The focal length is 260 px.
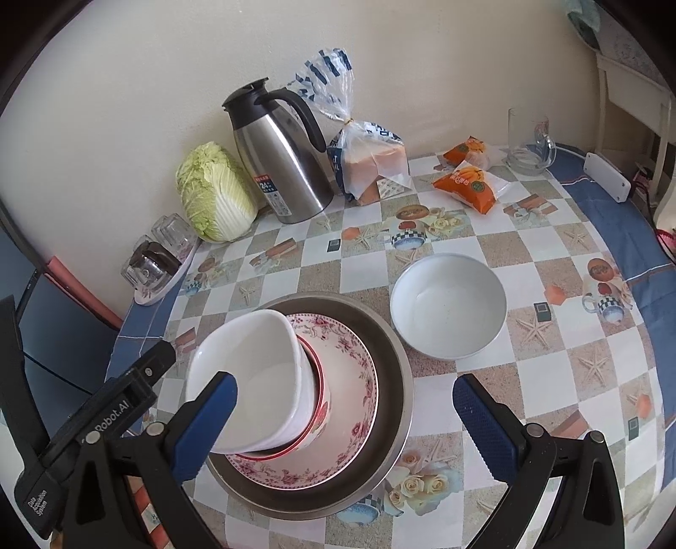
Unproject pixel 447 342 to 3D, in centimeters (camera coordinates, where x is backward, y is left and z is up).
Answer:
(-25.5, -11.0, -4.7)

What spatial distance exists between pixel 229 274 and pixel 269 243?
98 mm

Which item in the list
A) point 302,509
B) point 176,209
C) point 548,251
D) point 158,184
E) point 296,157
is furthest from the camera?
point 176,209

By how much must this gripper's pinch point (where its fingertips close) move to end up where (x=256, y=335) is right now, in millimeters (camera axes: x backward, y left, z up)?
(-77, 73, 5)

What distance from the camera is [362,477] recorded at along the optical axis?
0.17m

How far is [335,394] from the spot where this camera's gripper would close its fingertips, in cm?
13.3

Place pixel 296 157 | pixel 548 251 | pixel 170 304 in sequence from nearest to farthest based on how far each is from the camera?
pixel 548 251, pixel 296 157, pixel 170 304

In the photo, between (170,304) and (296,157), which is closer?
(296,157)

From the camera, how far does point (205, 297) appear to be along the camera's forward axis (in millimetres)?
454

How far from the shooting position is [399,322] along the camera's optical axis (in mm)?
243

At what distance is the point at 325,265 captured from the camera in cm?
38.8

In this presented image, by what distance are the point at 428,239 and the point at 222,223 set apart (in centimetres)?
38.1

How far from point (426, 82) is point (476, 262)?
396 millimetres

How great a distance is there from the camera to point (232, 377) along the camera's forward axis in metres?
0.10

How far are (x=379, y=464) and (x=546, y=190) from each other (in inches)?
19.01

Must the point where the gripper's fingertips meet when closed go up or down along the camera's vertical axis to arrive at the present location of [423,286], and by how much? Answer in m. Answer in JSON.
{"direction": "up", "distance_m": 0.048}

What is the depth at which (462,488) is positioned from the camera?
0.17 metres

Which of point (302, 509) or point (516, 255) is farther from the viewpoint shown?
point (516, 255)

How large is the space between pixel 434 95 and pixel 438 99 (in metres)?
0.01

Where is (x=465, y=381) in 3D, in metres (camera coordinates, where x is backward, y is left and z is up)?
(-0.094, -0.050, -0.034)

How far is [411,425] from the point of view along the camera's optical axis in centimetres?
22.8

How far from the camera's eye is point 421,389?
24.6cm

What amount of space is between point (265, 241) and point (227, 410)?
17.01 inches

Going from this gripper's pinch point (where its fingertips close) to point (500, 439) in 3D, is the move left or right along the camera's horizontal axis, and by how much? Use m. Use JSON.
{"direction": "right", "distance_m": 0.049}

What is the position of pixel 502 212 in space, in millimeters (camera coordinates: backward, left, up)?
(-330, -247, 132)

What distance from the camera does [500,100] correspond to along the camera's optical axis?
345 mm

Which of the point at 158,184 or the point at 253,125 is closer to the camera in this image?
the point at 253,125
